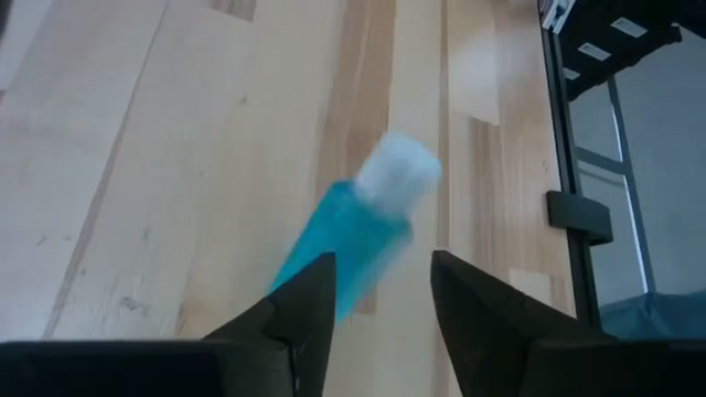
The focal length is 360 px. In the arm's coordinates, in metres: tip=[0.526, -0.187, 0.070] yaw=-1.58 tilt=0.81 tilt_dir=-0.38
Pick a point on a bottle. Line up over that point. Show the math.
Bottle: at (359, 226)
Going straight down, the gripper lands at: (323, 294)
Gap right in the picture ≈ -0.011 m, ignoring height (the point only appears right of the landing spot because of the viewpoint)
Gap up in the picture ≈ 0.010 m
Picture right, in the arm's axes = (cos(yaw), sin(yaw)) = (cos(-1.58), sin(-1.58)) = (-0.009, -1.000)
Picture up, in the arm's axes = (-sin(yaw), cos(yaw)) = (1.000, -0.009)
Move = gap right × picture right + gap up × picture up = -0.011 × (-0.009, -1.000) + 0.010 × (1.000, -0.009) = (0.010, 0.011) m
New position = tip + move = (0.526, -0.187) + (0.010, 0.011) = (0.536, -0.176) m
Distance to move = √(0.010² + 0.011²) = 0.015 m
Lined up to begin with (within 0.02 m)? 0.015 < 0.02, so yes
